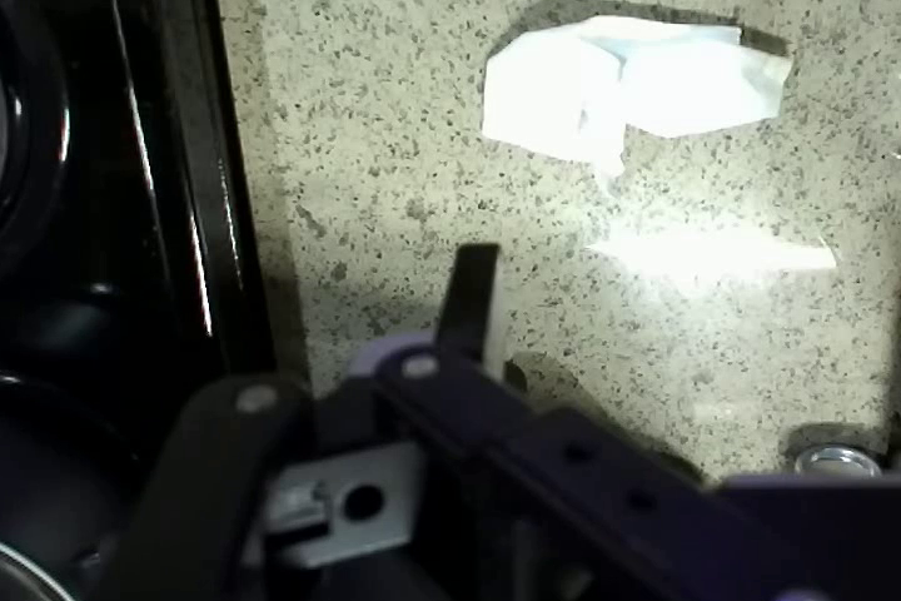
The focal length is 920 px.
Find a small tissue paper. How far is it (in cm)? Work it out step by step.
Pixel: (606, 74)
Edge pixels: (486, 84), (777, 111)
Size in pixels = √((777 − 486)² + (111 − 84)²) = 292 px
True size ≈ 15.0 cm
Distance = focal length × true size ÷ size in pixels = 920 × 15.0 ÷ 292 = 47.3 cm
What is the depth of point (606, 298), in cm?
51.7
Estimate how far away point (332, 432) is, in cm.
11.2
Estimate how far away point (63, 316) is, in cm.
46.0
